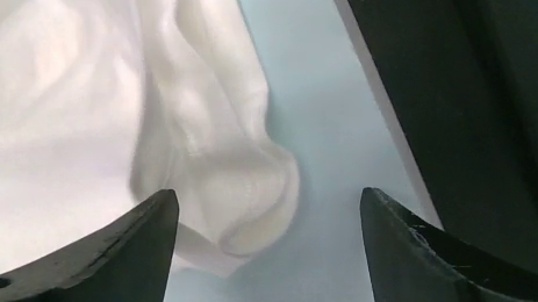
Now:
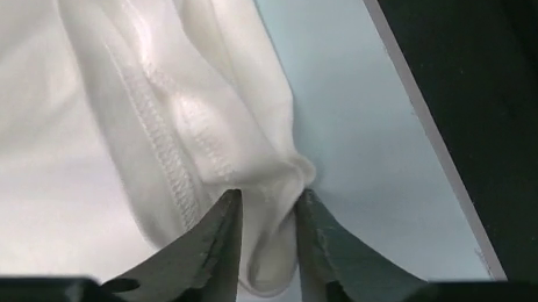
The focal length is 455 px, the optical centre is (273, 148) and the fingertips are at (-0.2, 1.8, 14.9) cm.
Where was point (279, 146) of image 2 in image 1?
[252, 132]
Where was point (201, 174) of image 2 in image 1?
[181, 156]
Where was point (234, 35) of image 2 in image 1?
[217, 28]
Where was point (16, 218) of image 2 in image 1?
out of view
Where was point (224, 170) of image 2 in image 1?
[202, 151]
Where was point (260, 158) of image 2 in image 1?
[234, 143]
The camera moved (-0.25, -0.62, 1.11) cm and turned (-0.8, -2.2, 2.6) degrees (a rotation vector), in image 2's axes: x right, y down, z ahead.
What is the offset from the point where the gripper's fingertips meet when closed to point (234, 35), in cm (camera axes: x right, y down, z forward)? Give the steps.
In image 1: (217, 28)
Lens distortion: small
With the camera's turn undone = (217, 28) rotated by (0.8, 2.2, -2.6) degrees = (229, 24)
Shift in y = 24 - 35 = -11 px
Pixels from centre = 24 - 148 = -124 px
Depth = (focal length × move down - pixels from centre × move ahead) / shift = (455 × (-0.62) - (-124) × 1.11) / (-11) = (-282.1 - (-137.64)) / (-11) = -144.46 / (-11) = 13.1 cm
Right of the camera = (x - centre x) × depth / focal length = (234 - 273) × 13.1 / 455 = -1.1 cm
Down from the camera = (y - centre y) × depth / focal length = (35 - 148) × 13.1 / 455 = -3.3 cm
Offset = (right, down, depth) - fingertips = (-1.1, -3.3, 13.1) - (-0.2, 1.8, 14.9) = (-0.9, -5.1, -1.8) cm
Between the fingers? no
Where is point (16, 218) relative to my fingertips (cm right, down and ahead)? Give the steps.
In image 1: out of view, so can't triangulate
Estimated depth ≈ 21.0 cm
Right of the camera ≈ -12.0 cm
Down from the camera ≈ 3.3 cm
Offset = (right, down, depth) - fingertips = (-12.0, 3.3, 21.0) - (-0.2, 1.8, 14.9) = (-11.8, 1.5, 6.1) cm
Between the fingers? no
